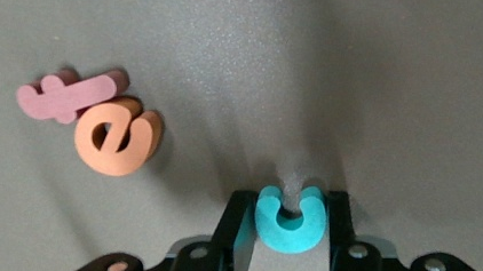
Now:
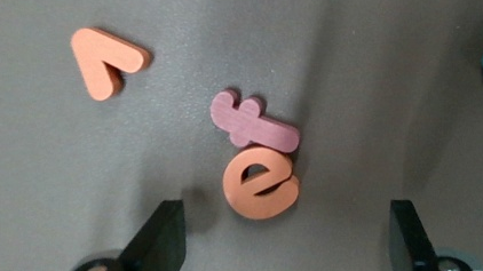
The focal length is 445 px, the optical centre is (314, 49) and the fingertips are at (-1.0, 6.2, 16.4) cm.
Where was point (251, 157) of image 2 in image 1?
[87, 123]
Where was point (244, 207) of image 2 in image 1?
[117, 168]
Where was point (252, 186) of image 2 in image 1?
[109, 146]
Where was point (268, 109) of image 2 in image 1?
[78, 72]
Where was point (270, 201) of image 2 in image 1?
[134, 147]
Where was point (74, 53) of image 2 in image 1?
out of view
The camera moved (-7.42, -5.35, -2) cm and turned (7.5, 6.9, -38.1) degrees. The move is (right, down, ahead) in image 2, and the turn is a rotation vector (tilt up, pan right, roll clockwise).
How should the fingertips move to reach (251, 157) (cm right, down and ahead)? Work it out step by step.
Same point in image 1: (87, 123)
Lens distortion: small
With the camera's turn undone = (87, 123) rotated by (-7.5, -6.9, 38.1) degrees = (0, -2)
Disparity in x = 0 − 251 = -251 px
Pixels from centre = 0 − 314 = -314 px
Depth = (focal length × move right − pixels from centre × move ahead) / disparity = (445 × (-7.42) − (-314) × (-2)) / (-251) = (-3301.9 − 628) / (-251) = -3929.9 / (-251) = 15.7 cm
Right of the camera = (x − centre x) × depth / focal length = (251 − 314) × 15.7 / 445 = -2.2 cm
Down from the camera = (y − centre y) × depth / focal length = (157 − 49) × 15.7 / 445 = 3.8 cm
From the fingertips = (right, down, depth) − fingertips = (-2.2, 3.8, 15.7) − (-1.0, 6.2, 16.4) = (-1.2, -2.4, -0.7) cm
Between the fingers? no
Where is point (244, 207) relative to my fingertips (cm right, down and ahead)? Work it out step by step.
Same point in image 1: (117, 168)
Lens distortion: small
With the camera's turn undone = (117, 168) rotated by (-7.5, -6.9, 38.1) degrees = (-8, 57)
Disparity in x = -8 − 244 = -252 px
Pixels from centre = -8 − 314 = -322 px
Depth = (focal length × move right − pixels from centre × move ahead) / disparity = (445 × (-7.42) − (-322) × (-2)) / (-252) = (-3301.9 − 644) / (-252) = -3945.9 / (-252) = 15.7 cm
Right of the camera = (x − centre x) × depth / focal length = (244 − 314) × 15.7 / 445 = -2.5 cm
Down from the camera = (y − centre y) × depth / focal length = (207 − 49) × 15.7 / 445 = 5.6 cm
From the fingertips = (right, down, depth) − fingertips = (-2.5, 5.6, 15.7) − (-1.0, 6.2, 16.4) = (-1.5, -0.6, -0.7) cm
Between the fingers? yes
